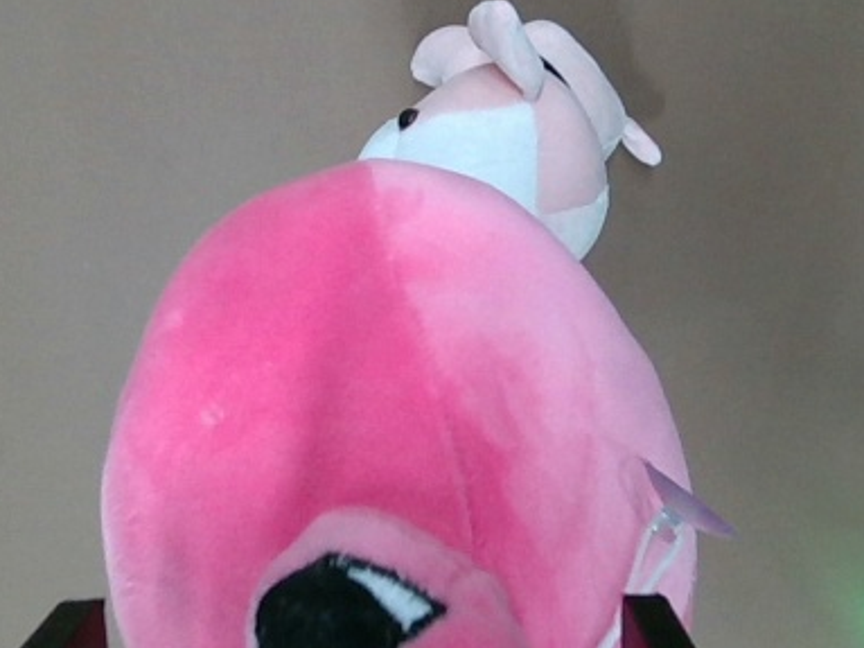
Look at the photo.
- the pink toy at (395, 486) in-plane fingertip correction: 1cm to the right, 3cm up
